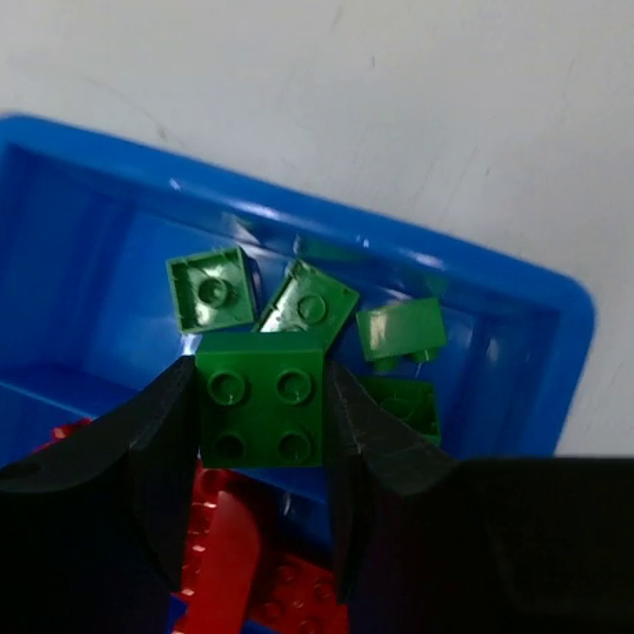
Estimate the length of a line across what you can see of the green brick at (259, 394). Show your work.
Physical size ≈ 3.5 cm
Edges: (259, 334), (259, 466)
Size in the image = 466 − 334 = 132 px
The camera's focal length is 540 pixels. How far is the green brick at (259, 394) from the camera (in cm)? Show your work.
Distance from the camera = focal length × physical size / size in the image = 540 × 3.5 / 132 = 14.3 cm
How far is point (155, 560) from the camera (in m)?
0.09
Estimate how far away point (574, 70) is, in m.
0.24
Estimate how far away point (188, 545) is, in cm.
19.9
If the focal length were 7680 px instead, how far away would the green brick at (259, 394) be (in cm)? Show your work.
Distance from the camera = focal length × physical size / size in the image = 7680 × 3.5 / 132 = 203.6 cm
